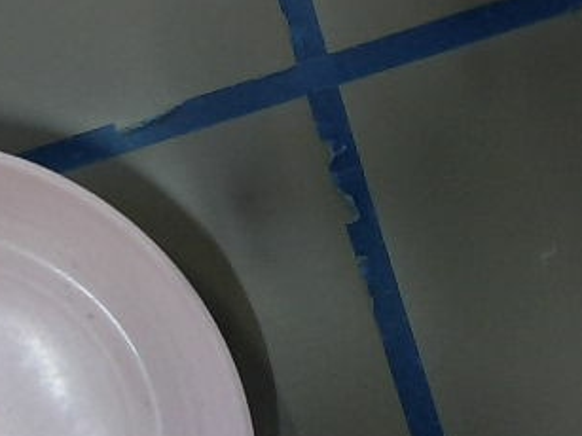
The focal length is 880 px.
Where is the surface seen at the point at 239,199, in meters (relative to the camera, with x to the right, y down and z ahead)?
(-0.015, -0.005, 0.263)

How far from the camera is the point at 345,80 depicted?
259 millimetres

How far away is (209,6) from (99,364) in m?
0.113

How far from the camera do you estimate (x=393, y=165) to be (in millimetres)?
262

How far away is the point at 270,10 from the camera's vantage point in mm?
255

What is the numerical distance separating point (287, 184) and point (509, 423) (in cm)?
9.9

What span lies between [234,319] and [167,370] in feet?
0.082

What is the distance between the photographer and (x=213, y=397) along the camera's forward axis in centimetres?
26.3

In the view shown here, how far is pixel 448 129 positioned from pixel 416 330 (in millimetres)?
61

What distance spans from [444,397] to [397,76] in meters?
0.098

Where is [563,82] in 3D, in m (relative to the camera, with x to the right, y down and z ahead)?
(0.080, -0.040, 0.260)

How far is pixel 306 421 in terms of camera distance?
27.2 centimetres

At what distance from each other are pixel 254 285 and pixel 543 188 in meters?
0.091

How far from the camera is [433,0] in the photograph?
25.6 cm

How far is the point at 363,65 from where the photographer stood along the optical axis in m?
0.258

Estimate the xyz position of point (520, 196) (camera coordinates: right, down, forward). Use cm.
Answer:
(6.8, -0.7, 26.4)

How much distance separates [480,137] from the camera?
26.1 centimetres

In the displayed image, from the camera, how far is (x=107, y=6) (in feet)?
0.836
